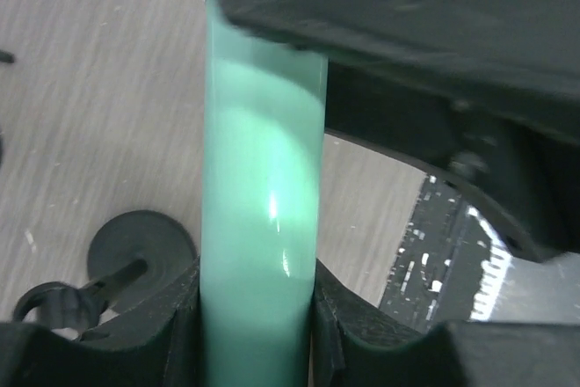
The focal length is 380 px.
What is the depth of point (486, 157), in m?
0.124
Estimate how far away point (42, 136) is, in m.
0.385
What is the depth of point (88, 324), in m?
0.205
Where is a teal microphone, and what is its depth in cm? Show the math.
Location: (260, 194)
Edges: (202, 210), (318, 213)
Size in pixels = sqrt((318 - 202)^2 + (213 - 210)^2) = 116 px
True size: about 3.0 cm
Distance = focal length * true size / size in pixels = 380 * 3.0 / 116 = 9.8 cm
